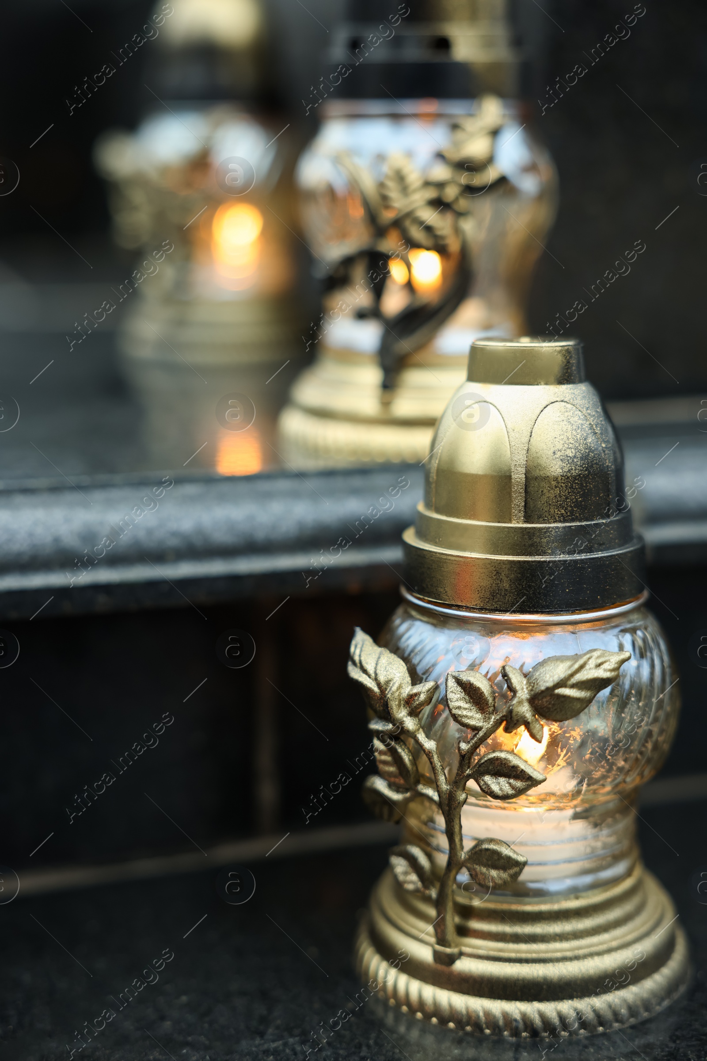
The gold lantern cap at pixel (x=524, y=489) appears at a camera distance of 0.534 m.
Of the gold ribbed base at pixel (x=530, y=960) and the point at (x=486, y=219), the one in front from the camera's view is the gold ribbed base at pixel (x=530, y=960).
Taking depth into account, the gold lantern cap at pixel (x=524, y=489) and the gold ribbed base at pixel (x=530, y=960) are 0.144 m apart.
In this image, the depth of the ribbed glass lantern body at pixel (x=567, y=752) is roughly 0.541 m.
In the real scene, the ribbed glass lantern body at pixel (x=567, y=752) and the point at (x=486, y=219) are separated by 0.263 m, point to point.
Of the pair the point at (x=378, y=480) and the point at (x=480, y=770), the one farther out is the point at (x=378, y=480).
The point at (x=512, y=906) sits 0.555 m from the camera.
